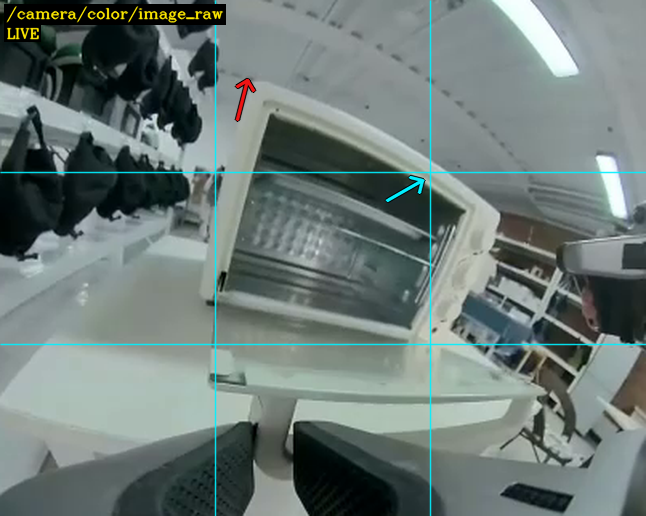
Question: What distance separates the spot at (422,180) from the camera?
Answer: Approximately 33.3 cm

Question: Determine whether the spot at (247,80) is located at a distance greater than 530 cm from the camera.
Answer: No

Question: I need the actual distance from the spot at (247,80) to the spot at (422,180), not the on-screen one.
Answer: Approximately 474.0 cm

